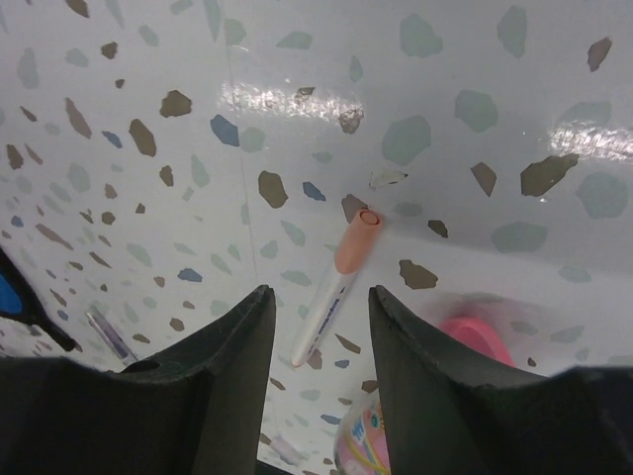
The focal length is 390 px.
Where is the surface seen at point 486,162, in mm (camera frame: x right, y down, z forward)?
(58, -29, 139)

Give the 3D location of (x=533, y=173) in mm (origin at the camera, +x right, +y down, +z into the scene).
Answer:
(74, -25, 136)

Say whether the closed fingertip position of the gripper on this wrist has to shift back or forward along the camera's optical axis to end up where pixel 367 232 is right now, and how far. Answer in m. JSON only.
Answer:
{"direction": "forward", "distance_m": 0.020}

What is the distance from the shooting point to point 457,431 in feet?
0.187

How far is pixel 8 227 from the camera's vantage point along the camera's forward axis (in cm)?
28.9

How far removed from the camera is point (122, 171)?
0.688 feet

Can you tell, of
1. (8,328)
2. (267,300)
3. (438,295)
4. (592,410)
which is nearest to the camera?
(592,410)

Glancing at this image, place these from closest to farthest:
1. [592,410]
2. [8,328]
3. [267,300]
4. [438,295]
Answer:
[592,410], [267,300], [438,295], [8,328]

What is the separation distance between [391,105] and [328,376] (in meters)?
0.178

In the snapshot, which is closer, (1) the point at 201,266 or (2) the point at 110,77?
(2) the point at 110,77

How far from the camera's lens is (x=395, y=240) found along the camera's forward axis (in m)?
0.173

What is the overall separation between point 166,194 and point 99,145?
4.3 cm

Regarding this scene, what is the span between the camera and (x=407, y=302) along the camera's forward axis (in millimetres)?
192

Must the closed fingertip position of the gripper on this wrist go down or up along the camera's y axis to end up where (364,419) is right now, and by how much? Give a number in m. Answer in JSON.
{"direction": "down", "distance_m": 0.077}

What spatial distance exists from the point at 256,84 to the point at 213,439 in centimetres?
12.9

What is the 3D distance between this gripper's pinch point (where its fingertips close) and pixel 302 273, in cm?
5.8

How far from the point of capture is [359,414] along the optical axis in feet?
0.720

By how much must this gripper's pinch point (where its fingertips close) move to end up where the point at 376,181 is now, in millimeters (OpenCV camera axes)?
(23, -43, 10)

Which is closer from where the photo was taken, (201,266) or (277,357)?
(201,266)

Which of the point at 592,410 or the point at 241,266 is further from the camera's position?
the point at 241,266

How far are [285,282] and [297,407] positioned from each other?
0.127 m

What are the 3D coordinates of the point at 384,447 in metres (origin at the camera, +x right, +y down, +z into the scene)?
(0.031, 0.104, 0.198)

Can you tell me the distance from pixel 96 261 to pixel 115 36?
6.51 inches

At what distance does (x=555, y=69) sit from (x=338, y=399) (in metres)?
0.225

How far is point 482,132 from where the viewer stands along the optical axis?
13.4 centimetres

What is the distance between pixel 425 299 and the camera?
0.186 meters

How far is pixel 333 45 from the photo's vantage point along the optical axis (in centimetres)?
13.4
